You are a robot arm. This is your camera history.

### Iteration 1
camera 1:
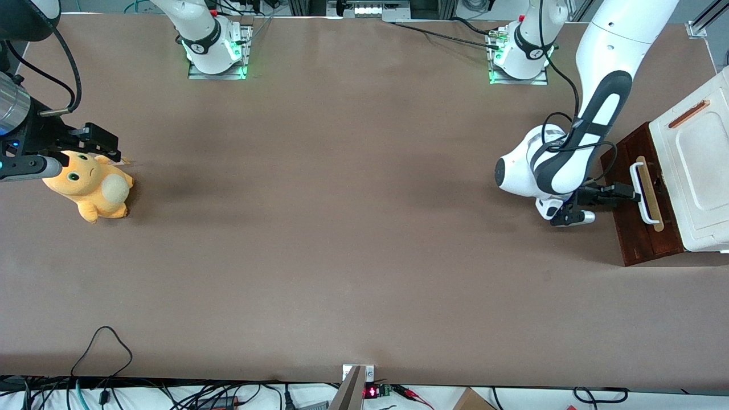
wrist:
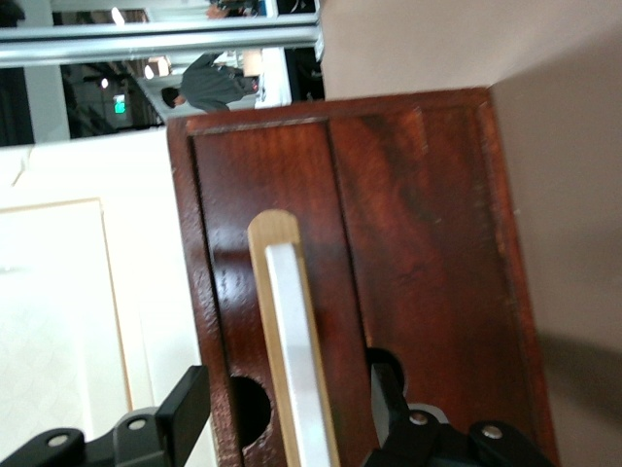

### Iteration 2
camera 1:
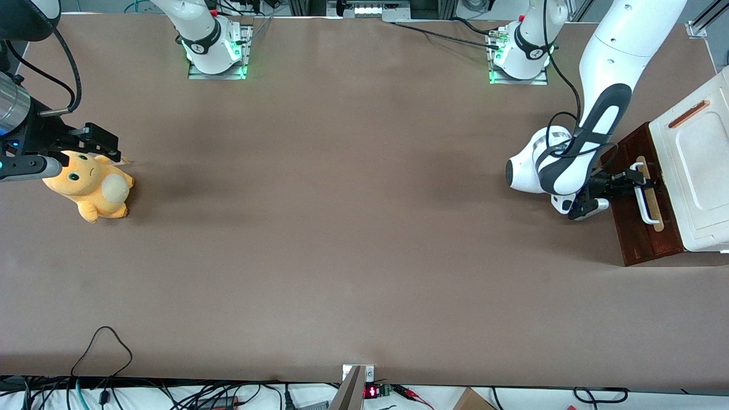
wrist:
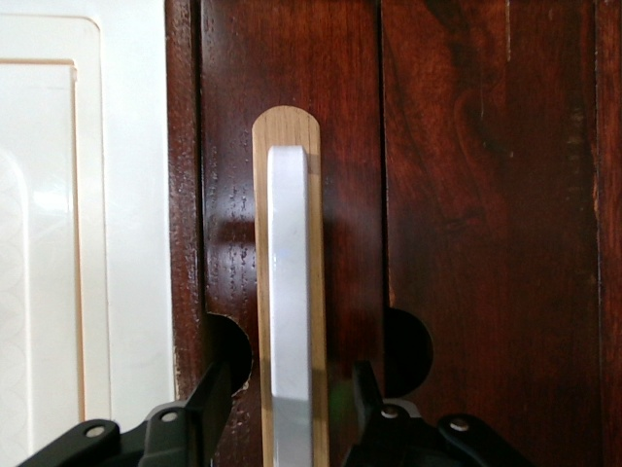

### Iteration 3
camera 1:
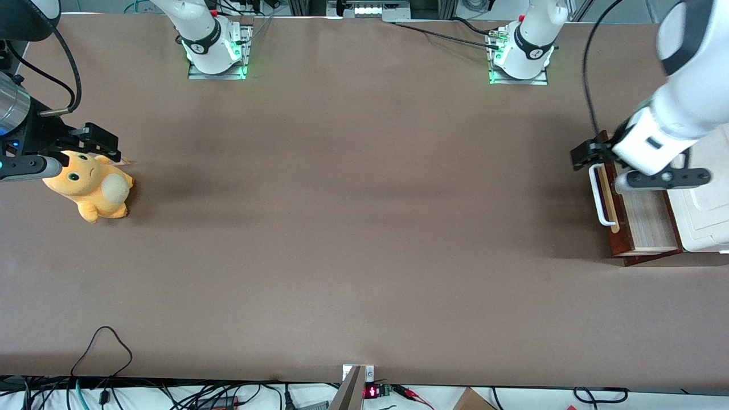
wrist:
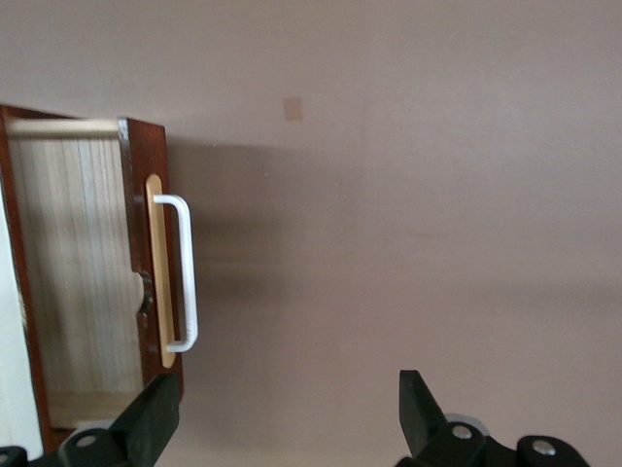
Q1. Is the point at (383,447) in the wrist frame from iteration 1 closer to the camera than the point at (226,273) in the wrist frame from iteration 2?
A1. Yes

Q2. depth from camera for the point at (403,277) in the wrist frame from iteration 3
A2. 54.2 centimetres

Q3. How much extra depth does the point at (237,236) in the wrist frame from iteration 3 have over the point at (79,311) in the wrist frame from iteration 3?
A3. 11.8 centimetres

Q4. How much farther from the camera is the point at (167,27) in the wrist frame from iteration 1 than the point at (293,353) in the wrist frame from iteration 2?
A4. 49.1 centimetres

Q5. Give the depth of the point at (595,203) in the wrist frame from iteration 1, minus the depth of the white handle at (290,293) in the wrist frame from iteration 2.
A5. 5.2 centimetres

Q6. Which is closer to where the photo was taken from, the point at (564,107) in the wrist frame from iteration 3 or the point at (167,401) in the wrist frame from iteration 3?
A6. The point at (167,401) in the wrist frame from iteration 3

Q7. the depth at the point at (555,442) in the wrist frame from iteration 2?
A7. 17.4 centimetres

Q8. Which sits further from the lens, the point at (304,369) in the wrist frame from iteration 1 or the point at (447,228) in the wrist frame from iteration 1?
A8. The point at (447,228) in the wrist frame from iteration 1

